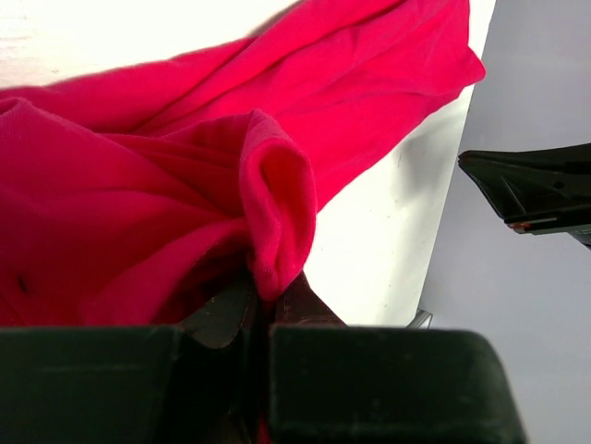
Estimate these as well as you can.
Compute the depth of the spot at pixel (x=564, y=117) in camera coordinates. Give it in centimeters. Just the number.
49.1
Along the viewing direction, how far away is the spot at pixel (x=59, y=252)? Give it in centimeters. Just the number.
13.2
Depth order question: does the spot at pixel (x=409, y=42) come after the spot at pixel (x=203, y=325) going away from the camera? (yes/no)
yes
I'd like to know which is nearer the camera: the spot at pixel (x=84, y=124) or the spot at pixel (x=430, y=125).
spot at pixel (x=84, y=124)
Please verify whether the lens is less than 60 centimetres from the spot at pixel (x=308, y=263). (yes/no)
yes
Measure how far the spot at pixel (x=84, y=124) and the spot at pixel (x=308, y=263) are from each other. Give it in centimeters. Just the number.
22.7
Estimate the real-world distance between the spot at pixel (x=59, y=252) and the spot at pixel (x=409, y=42). Give it in centimeters. Just the number.
29.3
